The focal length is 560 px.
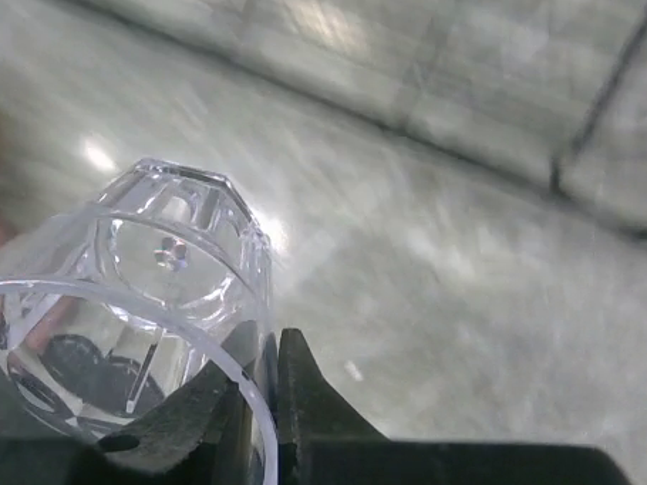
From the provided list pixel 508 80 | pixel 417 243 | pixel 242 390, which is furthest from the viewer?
pixel 417 243

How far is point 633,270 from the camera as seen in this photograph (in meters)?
0.36

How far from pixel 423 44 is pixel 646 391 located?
0.864 ft

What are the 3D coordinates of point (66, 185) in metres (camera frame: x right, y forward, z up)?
(-0.194, 0.410, 0.043)

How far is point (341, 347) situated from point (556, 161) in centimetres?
18.4

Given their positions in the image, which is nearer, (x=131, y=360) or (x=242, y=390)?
(x=242, y=390)

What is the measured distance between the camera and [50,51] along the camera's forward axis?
394 mm

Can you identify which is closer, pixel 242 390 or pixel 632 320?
pixel 242 390

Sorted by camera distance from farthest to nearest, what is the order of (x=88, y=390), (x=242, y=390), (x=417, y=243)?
(x=417, y=243)
(x=88, y=390)
(x=242, y=390)

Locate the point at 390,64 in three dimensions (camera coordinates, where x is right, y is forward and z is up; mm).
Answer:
(41, 358, 111)

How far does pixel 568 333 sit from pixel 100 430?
310mm

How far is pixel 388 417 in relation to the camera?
1.310 feet

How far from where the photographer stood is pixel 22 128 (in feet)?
1.34

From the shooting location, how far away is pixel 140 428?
7.8 centimetres

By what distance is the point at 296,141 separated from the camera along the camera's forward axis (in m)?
0.38

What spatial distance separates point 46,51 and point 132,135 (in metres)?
0.09

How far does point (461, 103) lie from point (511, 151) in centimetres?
4.3

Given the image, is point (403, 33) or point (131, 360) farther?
point (403, 33)

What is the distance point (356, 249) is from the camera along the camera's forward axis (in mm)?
382

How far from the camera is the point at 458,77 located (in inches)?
13.89

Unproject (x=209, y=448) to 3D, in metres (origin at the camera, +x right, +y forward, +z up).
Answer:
(-0.014, 0.069, -0.026)

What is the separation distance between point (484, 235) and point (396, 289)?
0.220 feet

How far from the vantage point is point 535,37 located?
342mm
